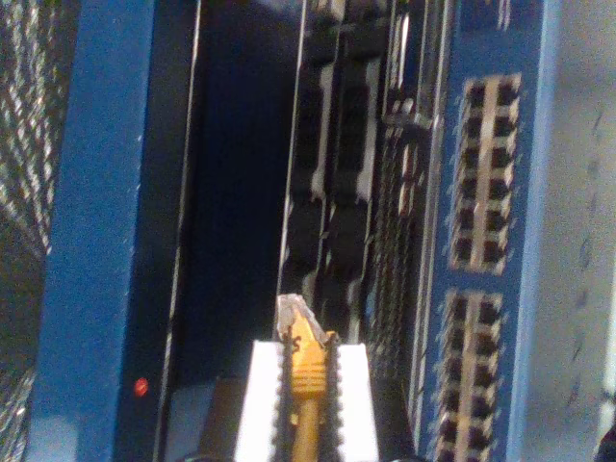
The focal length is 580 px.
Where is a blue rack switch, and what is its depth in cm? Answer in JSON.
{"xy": [490, 242], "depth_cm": 26.9}
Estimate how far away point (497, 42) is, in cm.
26.7
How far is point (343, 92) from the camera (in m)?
0.305
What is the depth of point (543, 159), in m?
0.266
